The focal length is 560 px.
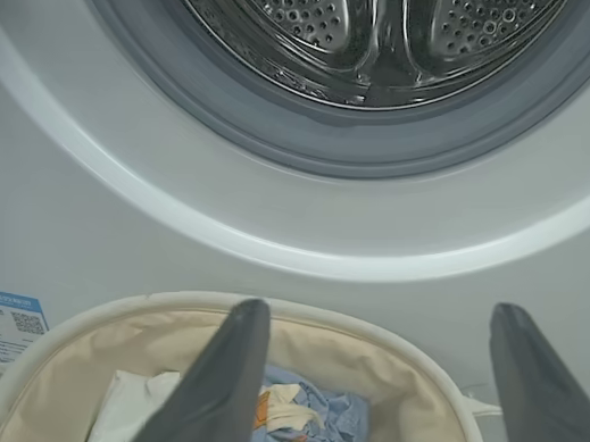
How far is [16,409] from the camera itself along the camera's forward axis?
0.359 meters

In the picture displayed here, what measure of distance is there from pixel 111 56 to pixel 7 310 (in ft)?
0.879

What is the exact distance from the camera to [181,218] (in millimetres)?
425

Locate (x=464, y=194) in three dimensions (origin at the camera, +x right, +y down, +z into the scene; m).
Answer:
(0.113, -0.017, 0.374)

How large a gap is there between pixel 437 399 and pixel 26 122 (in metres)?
0.326

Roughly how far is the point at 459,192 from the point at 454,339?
0.127 metres

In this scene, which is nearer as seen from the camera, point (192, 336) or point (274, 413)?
point (274, 413)

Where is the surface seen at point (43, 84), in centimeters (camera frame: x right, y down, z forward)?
(-15.7, -8.5, 39.2)

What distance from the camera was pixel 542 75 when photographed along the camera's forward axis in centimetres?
31.1

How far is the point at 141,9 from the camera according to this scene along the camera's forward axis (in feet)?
1.163

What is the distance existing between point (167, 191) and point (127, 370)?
5.67 inches

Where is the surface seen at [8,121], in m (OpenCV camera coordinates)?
(-0.180, -0.062, 0.396)

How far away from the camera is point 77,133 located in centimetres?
40.5

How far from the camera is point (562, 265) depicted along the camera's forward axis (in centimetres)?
36.6

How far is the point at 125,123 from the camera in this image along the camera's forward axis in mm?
399

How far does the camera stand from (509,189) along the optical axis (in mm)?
363

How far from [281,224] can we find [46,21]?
0.190m

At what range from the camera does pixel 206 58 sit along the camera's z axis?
0.377 meters

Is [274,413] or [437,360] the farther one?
[437,360]

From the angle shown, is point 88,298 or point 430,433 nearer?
point 430,433

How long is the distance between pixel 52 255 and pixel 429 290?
11.30 inches
